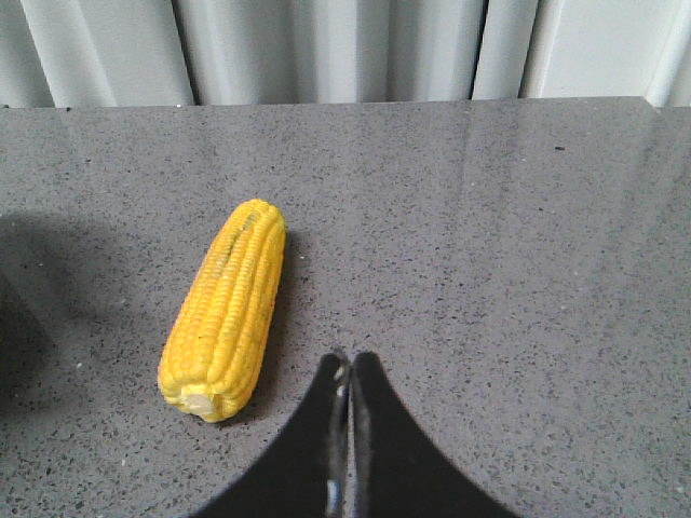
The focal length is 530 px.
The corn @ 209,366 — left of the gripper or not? Yes
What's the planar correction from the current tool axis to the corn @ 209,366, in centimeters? 6.5 cm to the left, 7.0 cm down
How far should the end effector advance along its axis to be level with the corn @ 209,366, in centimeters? About 11.8 cm
